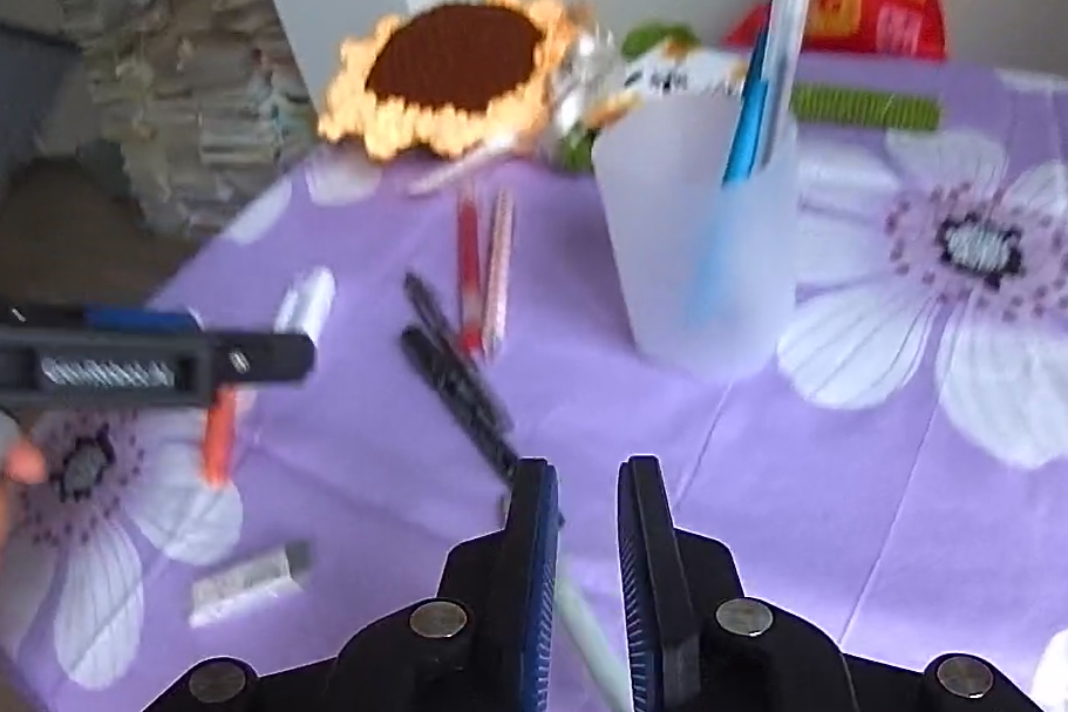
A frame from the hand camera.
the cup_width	6.9 centimeters
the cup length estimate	11.2 centimeters
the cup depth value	24.7 centimeters
